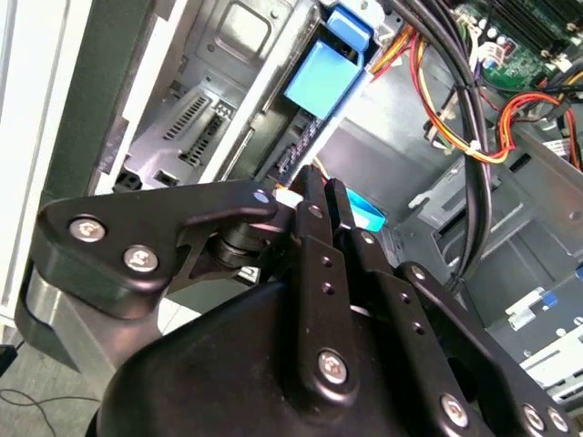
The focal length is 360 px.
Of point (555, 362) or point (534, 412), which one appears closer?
point (534, 412)

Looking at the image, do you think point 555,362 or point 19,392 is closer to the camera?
point 555,362

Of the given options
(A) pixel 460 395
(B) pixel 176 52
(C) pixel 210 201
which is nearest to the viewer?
(A) pixel 460 395

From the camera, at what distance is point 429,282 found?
0.12m

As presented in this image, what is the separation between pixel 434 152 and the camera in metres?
0.33

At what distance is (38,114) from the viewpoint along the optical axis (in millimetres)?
333

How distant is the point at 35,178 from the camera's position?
37.3 cm

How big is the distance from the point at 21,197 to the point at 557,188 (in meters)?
0.49

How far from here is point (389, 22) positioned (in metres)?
0.21

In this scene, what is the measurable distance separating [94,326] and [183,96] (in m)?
0.24

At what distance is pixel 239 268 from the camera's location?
0.370ft

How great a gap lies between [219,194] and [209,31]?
8.88 inches

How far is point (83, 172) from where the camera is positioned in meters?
0.16

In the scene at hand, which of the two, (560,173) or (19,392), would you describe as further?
(19,392)

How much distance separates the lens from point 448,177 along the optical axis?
0.28 metres

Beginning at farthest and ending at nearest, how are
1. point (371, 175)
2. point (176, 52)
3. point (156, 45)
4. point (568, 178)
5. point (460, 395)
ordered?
point (371, 175)
point (176, 52)
point (568, 178)
point (156, 45)
point (460, 395)

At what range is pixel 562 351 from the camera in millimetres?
228

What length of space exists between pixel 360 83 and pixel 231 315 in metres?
0.12

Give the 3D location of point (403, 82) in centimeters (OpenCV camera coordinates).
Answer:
(9.3, -11.1, 29.8)

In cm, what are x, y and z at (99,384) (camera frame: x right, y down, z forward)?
(-3.4, 3.0, 6.4)

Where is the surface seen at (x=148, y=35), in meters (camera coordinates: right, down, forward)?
(-0.052, -0.067, 0.132)

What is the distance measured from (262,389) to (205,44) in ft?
0.93
